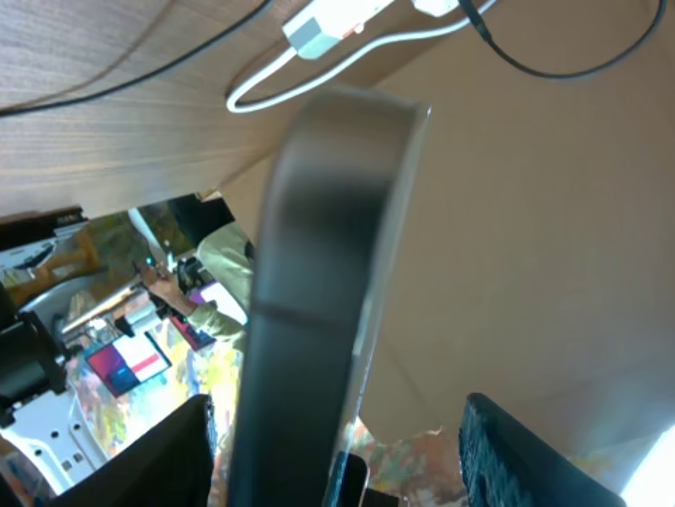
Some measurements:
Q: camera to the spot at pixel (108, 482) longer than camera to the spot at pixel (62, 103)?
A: No.
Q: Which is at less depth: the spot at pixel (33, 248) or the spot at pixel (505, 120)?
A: The spot at pixel (33, 248).
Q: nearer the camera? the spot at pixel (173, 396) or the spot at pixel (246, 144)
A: The spot at pixel (246, 144).
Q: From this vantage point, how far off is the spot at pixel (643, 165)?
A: About 685 mm.
